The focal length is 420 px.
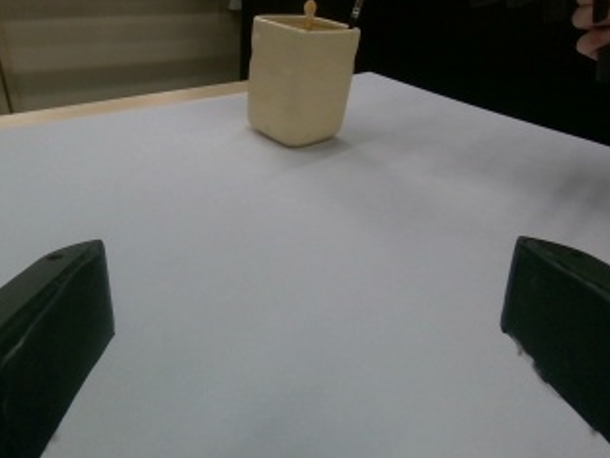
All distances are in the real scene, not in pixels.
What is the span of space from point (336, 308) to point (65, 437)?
0.473ft

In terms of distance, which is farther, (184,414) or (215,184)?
(215,184)

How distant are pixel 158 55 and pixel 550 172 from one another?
1502 mm

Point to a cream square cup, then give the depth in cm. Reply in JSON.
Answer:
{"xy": [301, 78], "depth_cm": 37.9}

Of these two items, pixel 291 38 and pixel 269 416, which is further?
pixel 291 38

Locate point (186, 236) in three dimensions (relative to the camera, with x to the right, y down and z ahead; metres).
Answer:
(-0.080, 0.005, 0.276)

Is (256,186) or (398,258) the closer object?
(398,258)

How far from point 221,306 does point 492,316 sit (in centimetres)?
15.7

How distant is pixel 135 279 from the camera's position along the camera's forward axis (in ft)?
0.769

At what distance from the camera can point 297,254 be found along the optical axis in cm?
27.8

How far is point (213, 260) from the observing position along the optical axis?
0.852ft

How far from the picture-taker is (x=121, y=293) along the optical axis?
0.735 feet

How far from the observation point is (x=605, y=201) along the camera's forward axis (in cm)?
41.9

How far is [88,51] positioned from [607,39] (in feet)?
4.824

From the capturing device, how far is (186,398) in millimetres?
179

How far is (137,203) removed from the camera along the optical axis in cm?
29.9

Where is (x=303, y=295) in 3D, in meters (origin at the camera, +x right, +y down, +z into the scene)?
(-0.002, 0.038, 0.246)

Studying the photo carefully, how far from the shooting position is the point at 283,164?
0.388m
